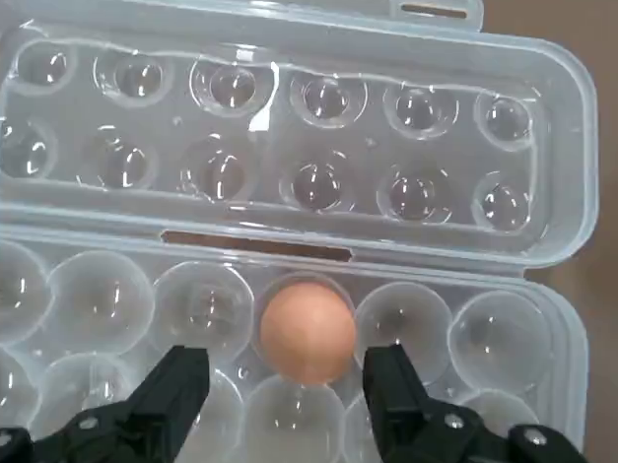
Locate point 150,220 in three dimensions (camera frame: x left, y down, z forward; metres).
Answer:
(0.069, -0.005, 0.166)

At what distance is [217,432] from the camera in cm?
17.8

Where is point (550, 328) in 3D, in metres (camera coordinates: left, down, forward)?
(-0.112, 0.045, 0.174)

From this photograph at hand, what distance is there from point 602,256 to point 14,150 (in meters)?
0.31

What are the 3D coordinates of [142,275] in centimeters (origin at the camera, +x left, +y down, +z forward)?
(7.7, 2.0, 17.7)

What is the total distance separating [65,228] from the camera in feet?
0.56

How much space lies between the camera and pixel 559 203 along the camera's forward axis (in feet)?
0.59

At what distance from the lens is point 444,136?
0.629 feet

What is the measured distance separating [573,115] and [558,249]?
0.07m

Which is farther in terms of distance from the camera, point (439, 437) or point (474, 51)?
point (474, 51)

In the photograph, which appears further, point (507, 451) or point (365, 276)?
point (365, 276)

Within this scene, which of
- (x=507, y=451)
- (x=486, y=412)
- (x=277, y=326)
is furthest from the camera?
(x=486, y=412)

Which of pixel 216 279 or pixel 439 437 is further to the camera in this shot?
pixel 216 279

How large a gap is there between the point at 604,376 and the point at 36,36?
344mm

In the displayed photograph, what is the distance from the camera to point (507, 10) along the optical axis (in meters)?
0.20

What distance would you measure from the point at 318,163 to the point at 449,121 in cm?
7.1

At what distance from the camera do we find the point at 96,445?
8.2cm

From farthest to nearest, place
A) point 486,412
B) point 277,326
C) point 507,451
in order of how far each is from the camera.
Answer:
point 486,412
point 277,326
point 507,451

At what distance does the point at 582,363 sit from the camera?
165mm

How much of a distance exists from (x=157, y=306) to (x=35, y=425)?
76mm

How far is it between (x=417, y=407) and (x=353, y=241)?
8.4 cm

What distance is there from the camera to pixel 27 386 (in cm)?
17.8

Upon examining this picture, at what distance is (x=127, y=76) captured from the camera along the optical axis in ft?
0.62
